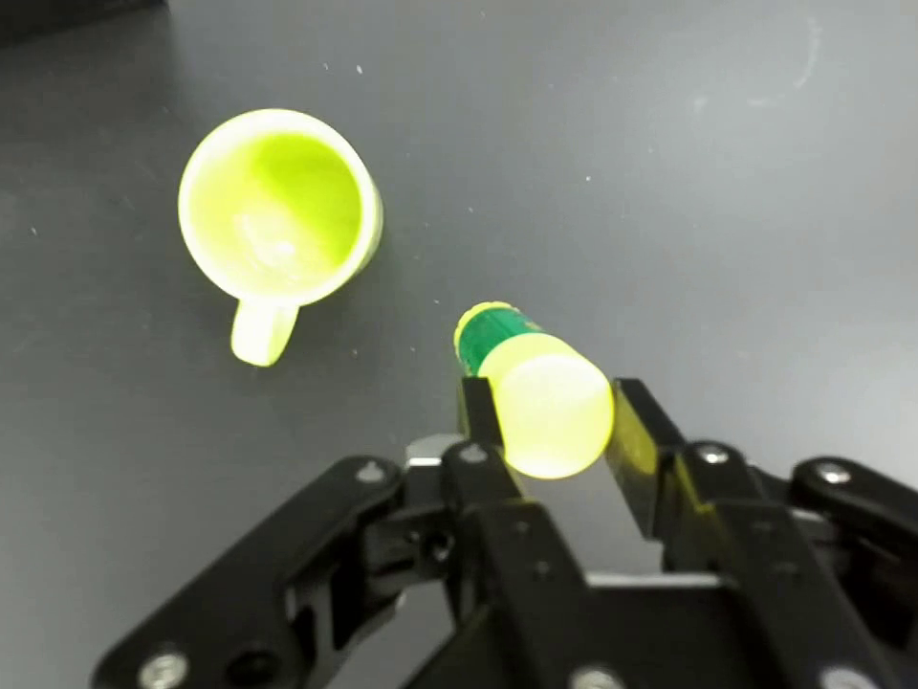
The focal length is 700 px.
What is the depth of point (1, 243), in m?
0.411
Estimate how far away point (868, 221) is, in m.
0.410
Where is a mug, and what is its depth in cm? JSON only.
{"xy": [278, 194], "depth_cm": 39.8}
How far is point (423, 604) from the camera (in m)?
0.450
